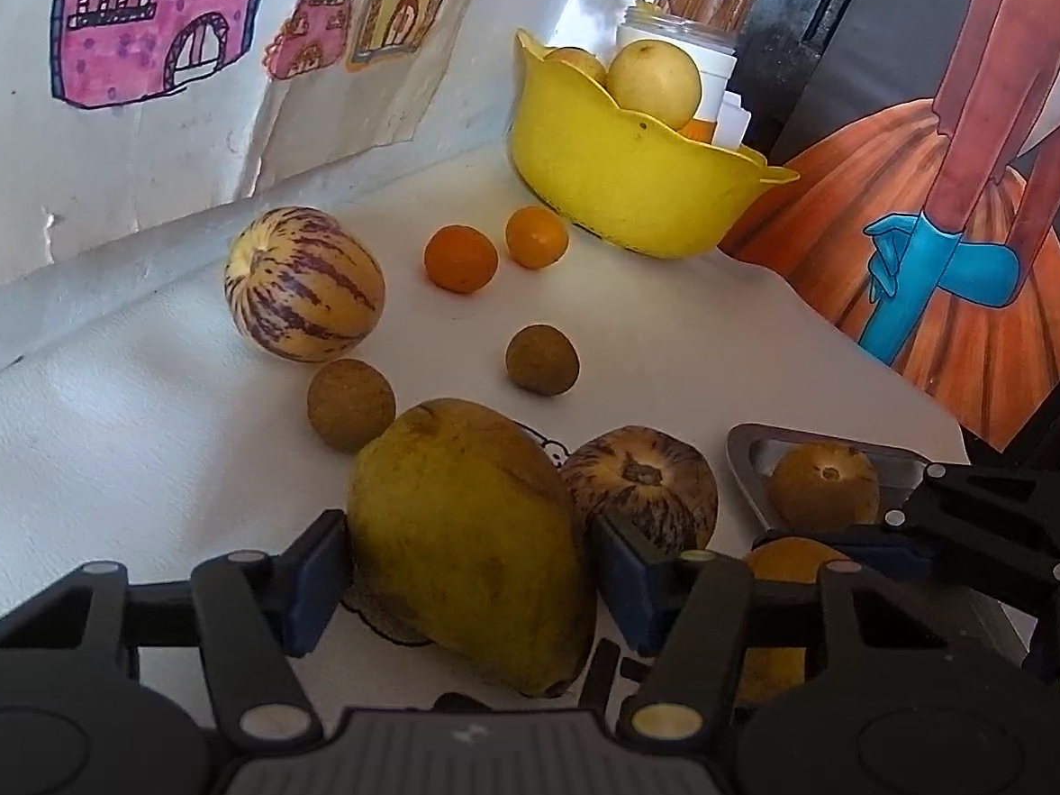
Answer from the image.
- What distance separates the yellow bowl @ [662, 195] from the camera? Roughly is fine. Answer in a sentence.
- The estimated depth of the yellow bowl @ [662, 195] from the camera is 39 centimetres.
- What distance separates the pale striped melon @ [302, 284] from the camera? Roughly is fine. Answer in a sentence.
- The estimated depth of the pale striped melon @ [302, 284] from the camera is 19 centimetres.
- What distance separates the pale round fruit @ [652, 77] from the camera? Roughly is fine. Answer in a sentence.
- The estimated depth of the pale round fruit @ [652, 77] from the camera is 34 centimetres.
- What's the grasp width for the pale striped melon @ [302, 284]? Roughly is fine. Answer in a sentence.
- The real width of the pale striped melon @ [302, 284] is roughly 5 centimetres.
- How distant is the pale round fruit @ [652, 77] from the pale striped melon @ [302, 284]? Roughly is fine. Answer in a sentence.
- Between the pale striped melon @ [302, 284] and the pale round fruit @ [652, 77], the distance is 25 centimetres.
